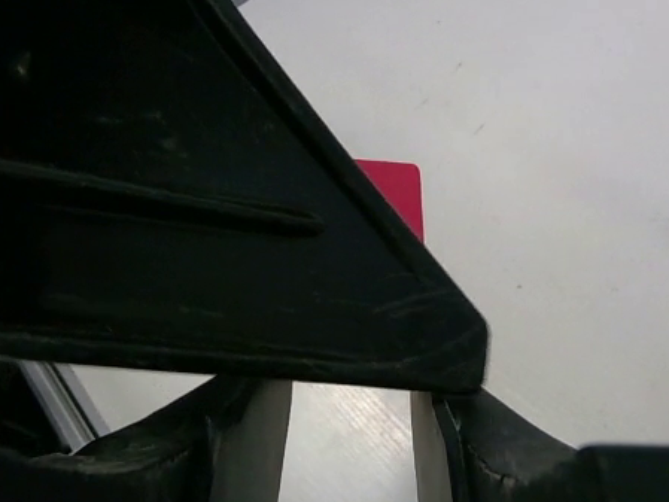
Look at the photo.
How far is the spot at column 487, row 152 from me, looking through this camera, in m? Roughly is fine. About 0.49 meters.
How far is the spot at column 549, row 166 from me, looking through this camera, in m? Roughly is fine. About 0.46 meters.
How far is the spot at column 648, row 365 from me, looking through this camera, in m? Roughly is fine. About 0.35 meters.
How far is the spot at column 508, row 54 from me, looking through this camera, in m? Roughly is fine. About 0.55 meters.
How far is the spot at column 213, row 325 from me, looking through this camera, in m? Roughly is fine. About 0.08 meters.
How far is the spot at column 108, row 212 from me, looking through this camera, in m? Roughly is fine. About 0.08 meters.
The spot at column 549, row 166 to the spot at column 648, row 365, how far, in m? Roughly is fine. About 0.18 meters.
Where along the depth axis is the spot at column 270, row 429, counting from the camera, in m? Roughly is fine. About 0.12 meters.
